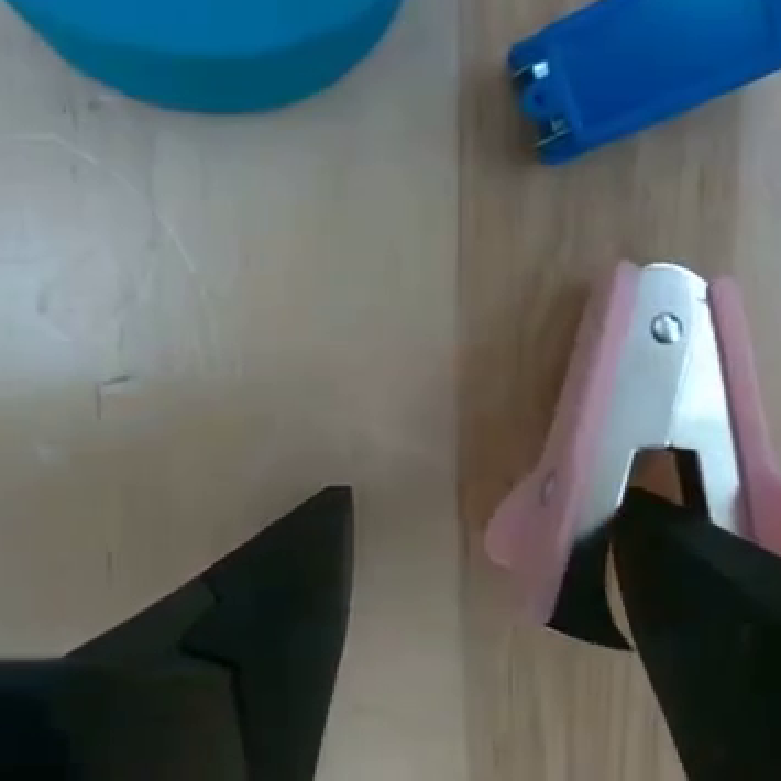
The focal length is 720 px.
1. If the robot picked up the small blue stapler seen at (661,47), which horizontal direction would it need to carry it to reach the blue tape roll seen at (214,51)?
left
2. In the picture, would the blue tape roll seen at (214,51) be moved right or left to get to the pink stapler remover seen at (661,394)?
right
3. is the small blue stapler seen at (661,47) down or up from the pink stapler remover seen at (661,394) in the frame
up
